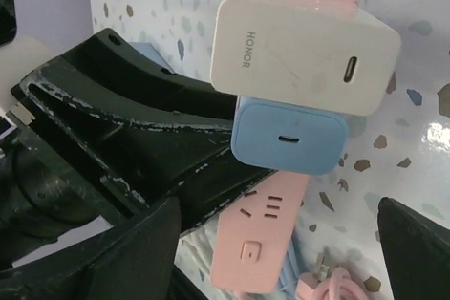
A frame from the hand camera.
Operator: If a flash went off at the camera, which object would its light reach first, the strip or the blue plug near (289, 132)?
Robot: the blue plug
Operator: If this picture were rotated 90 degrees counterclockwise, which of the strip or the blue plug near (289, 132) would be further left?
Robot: the blue plug
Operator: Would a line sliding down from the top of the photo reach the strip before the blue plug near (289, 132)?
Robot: no
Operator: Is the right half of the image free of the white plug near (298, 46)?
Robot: no
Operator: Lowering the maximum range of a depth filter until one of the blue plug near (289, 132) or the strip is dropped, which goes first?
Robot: the strip
